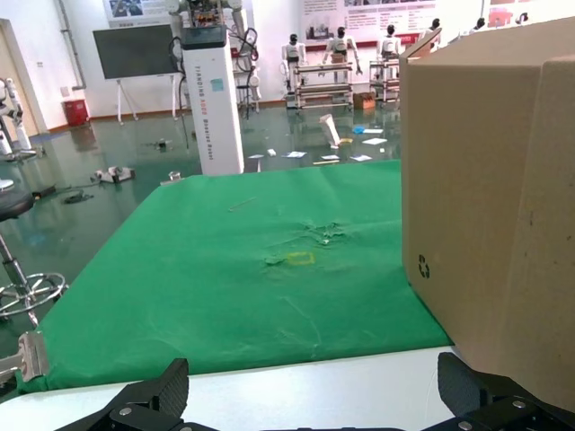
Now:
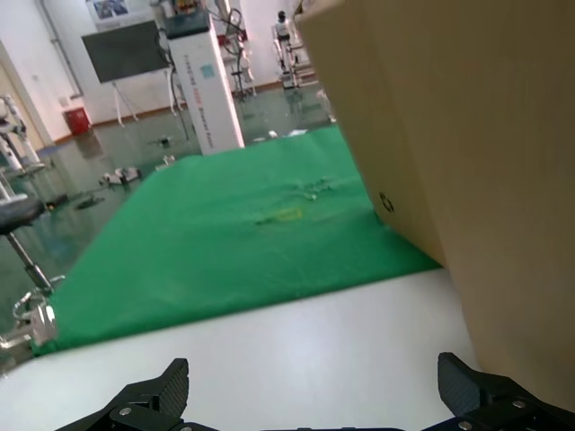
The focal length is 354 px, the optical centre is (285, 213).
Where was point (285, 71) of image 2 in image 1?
[290, 91]
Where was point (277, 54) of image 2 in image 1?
[284, 74]
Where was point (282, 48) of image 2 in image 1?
[290, 69]
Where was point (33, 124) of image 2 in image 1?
[30, 109]
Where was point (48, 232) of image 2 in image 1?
[29, 221]
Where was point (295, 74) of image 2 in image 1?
[299, 95]
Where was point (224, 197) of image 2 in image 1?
[232, 227]
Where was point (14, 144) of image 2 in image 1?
[8, 127]
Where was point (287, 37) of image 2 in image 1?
[295, 59]
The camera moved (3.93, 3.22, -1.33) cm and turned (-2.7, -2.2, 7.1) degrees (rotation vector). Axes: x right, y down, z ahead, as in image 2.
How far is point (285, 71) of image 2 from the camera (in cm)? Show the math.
Same point in image 1: (290, 91)
Lens distortion: small
Without the rotation = (290, 91) rotated by (2.7, 2.2, -7.1) degrees = (287, 71)
Disparity in x = 287 - 285 = 2 px, too small to triangulate
Depth by eye: about 547.7 cm
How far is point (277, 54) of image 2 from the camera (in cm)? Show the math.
Same point in image 1: (284, 74)
Lens distortion: small
Without the rotation = (284, 74) rotated by (2.7, 2.2, -7.1) degrees = (279, 55)
Disparity in x = 279 - 277 = 2 px, too small to triangulate
Depth by eye: about 541.9 cm
